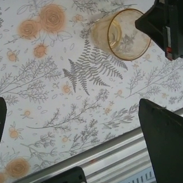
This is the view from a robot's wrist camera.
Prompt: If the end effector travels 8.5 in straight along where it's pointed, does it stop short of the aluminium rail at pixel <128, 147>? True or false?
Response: False.

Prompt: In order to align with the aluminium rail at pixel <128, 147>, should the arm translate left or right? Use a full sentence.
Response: Horizontally, the aluminium rail at pixel <128, 147> is offset from the gripper to the right.

